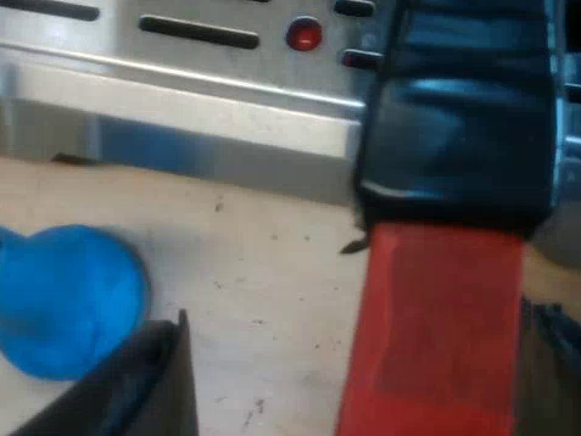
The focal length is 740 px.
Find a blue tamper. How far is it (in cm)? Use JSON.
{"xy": [56, 295], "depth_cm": 21.5}
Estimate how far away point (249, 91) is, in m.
0.213
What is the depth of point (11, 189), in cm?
27.0
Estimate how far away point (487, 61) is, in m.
0.104
